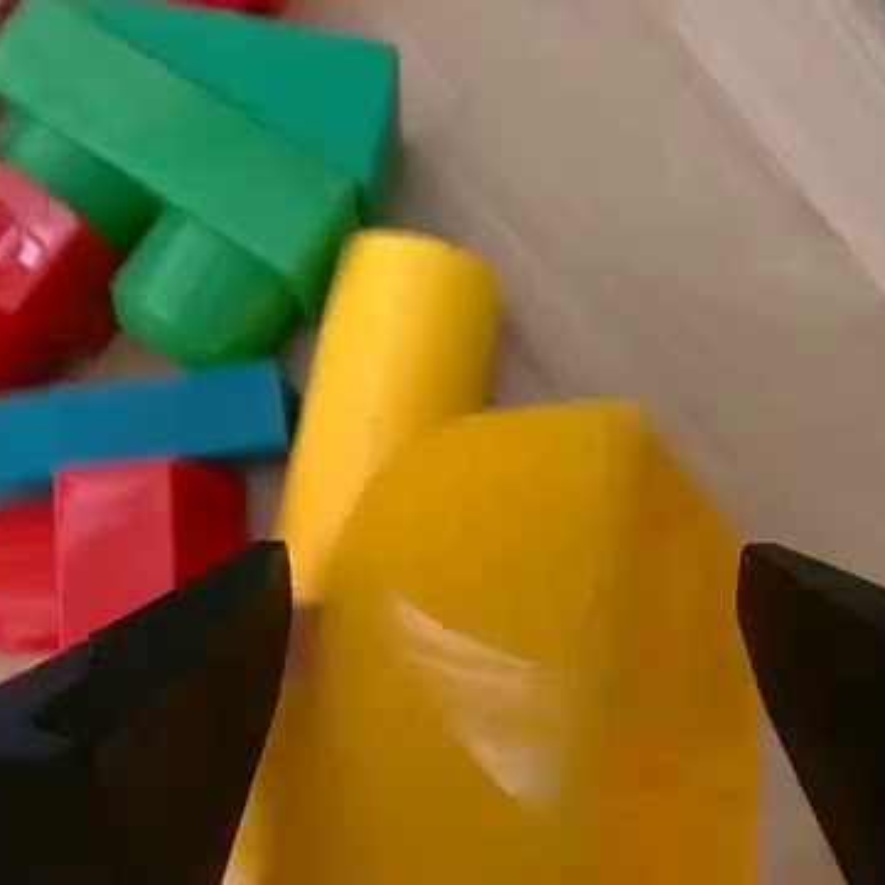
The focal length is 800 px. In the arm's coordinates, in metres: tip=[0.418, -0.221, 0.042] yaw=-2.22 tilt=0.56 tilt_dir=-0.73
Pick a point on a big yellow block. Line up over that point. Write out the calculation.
Big yellow block: at (515, 652)
Going straight down, the gripper lands at: (522, 589)
Gap right in the picture ≈ -0.004 m
Gap up in the picture ≈ -0.008 m
Picture right, in the arm's axes = (cos(yaw), sin(yaw)) = (cos(-2.22), sin(-2.22)) = (-0.605, -0.797)
Picture up, in the arm's axes = (-sin(yaw), cos(yaw)) = (0.797, -0.605)
Move = gap right * picture right + gap up * picture up = -0.004 * (-0.605, -0.797) + (-0.008) * (0.797, -0.605) = (-0.004, 0.008) m
New position = tip + move = (0.418, -0.221) + (-0.004, 0.008) = (0.414, -0.213) m
Length of the move = sqrt((-0.004)^2 + 0.008^2) = 0.009 m
Lined up before moving (within 0.02 m)? 0.009 < 0.02, so yes
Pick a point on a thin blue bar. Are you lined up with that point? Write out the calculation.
Thin blue bar: at (60, 431)
Going straight down, the gripper lands at: (522, 589)
Gap right in the picture ≈ -0.071 m
Gap up in the picture ≈ 0.024 m
Picture right, in the arm's axes = (cos(yaw), sin(yaw)) = (cos(-2.22), sin(-2.22)) = (-0.605, -0.797)
Picture up, in the arm's axes = (-sin(yaw), cos(yaw)) = (0.797, -0.605)
Move = gap right * picture right + gap up * picture up = -0.071 * (-0.605, -0.797) + 0.024 * (0.797, -0.605) = (0.062, 0.042) m
New position = tip + move = (0.418, -0.221) + (0.062, 0.042) = (0.480, -0.179) m
Length of the move = sqrt(0.062^2 + 0.042^2) = 0.075 m
Lined up (within 0.02 m)? 0.075 >= 0.02, so no
